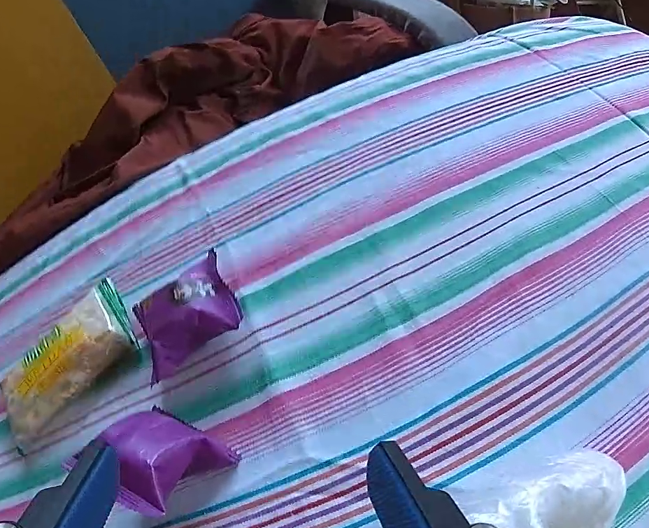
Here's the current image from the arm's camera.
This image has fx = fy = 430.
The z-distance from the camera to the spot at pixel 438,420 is 16.8 cm.
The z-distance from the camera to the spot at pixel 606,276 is 19.1 cm.
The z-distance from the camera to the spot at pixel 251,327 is 21.6 cm.
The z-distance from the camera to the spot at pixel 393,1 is 47.8 cm.
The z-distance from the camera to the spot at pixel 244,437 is 18.1 cm.
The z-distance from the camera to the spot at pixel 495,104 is 28.9 cm.
